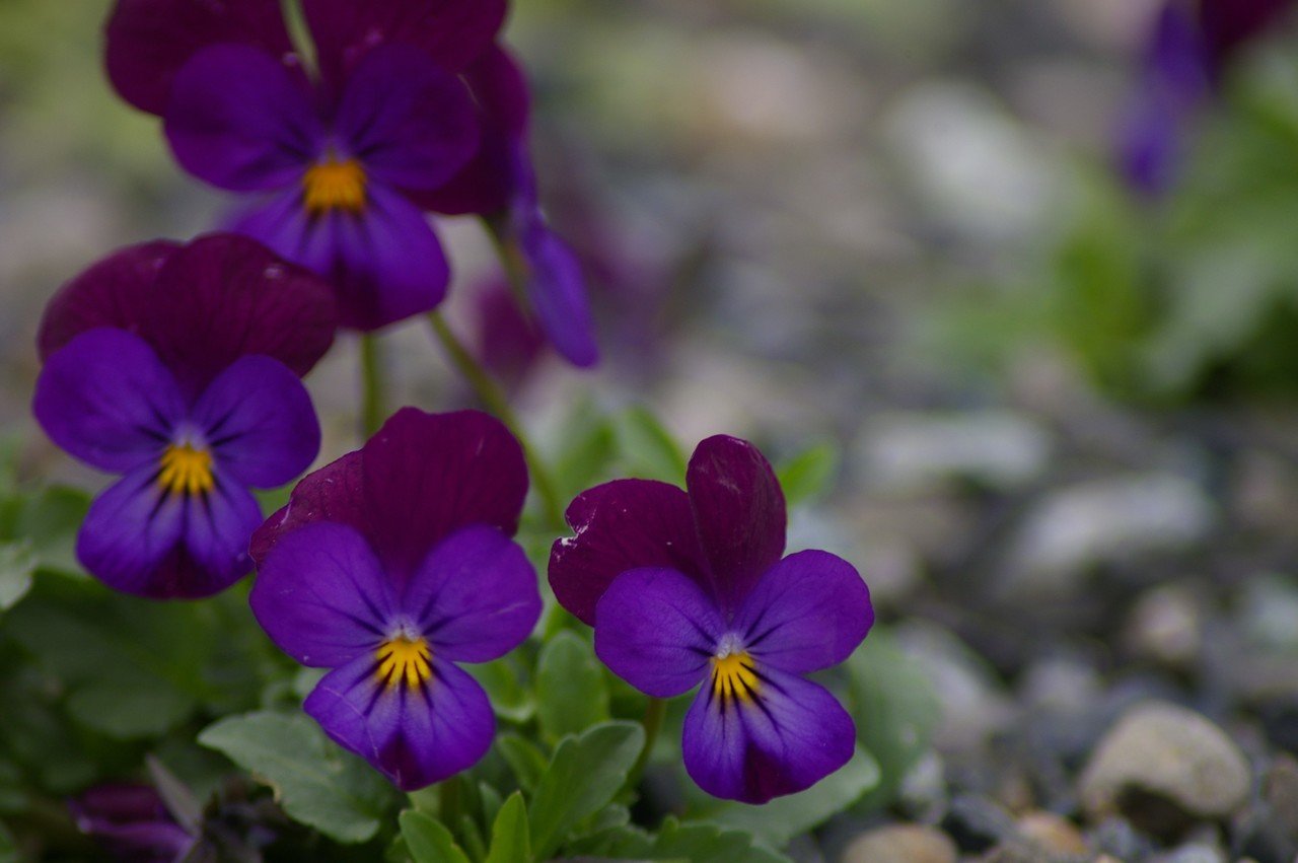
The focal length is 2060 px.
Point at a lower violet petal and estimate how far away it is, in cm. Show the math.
Position in the image: (406, 719)
Edge pixels: (306, 699), (492, 737)
Apparent size = sqrt((492 - 306)^2 + (737 - 699)^2) = 190 px
Real size ≈ 1.6 cm
Distance = focal length * real size / apparent size = 2060 * 1.6 / 190 = 17.3 cm
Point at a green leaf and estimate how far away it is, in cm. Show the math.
Position in the image: (305, 771)
Edge pixels: (222, 719), (380, 820)
Apparent size = sqrt((380 - 222)^2 + (820 - 719)^2) = 188 px
Real size ≈ 1.7 cm
Distance = focal length * real size / apparent size = 2060 * 1.7 / 188 = 18.6 cm
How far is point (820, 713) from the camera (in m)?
0.176
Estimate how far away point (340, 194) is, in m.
0.192
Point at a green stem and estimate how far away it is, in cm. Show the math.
Position in the image: (501, 413)
Edge pixels: (434, 311), (561, 527)
Apparent size = sqrt((561 - 434)^2 + (527 - 311)^2) = 251 px
Real size ≈ 2.6 cm
Distance = focal length * real size / apparent size = 2060 * 2.6 / 251 = 21.3 cm
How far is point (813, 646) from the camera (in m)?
0.177
